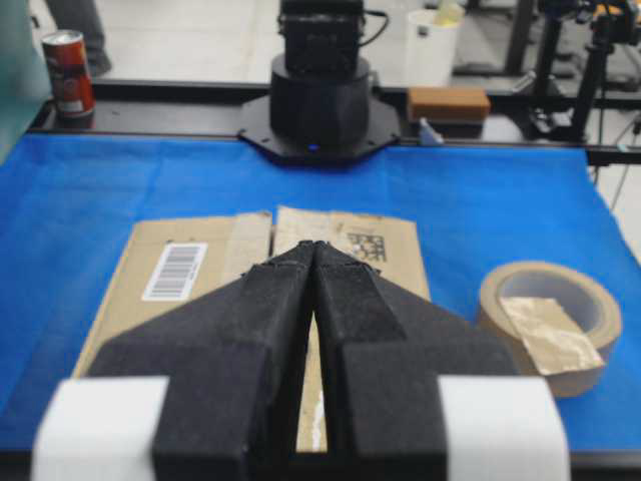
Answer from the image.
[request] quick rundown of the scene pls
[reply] A dark two-finger gripper with white pads is over a blue-covered table with brown cardboard in the middle and a roll of tan tape to the right. A black robot base stands at the back, with a red can to the left and an orange-brown block to the right.
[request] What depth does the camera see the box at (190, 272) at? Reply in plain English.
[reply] The depth is 0.414m.
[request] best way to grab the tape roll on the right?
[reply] Pinch the wall of the ring with one finger in the hole and one outside, keeping clear of the loose end.
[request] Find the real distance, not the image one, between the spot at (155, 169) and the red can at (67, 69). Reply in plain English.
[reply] 0.239m
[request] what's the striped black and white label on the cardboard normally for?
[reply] It's a barcode, scanned to identify or track an item.
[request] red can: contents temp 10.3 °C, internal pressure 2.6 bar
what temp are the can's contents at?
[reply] 10.3 °C
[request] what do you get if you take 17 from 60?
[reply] 43
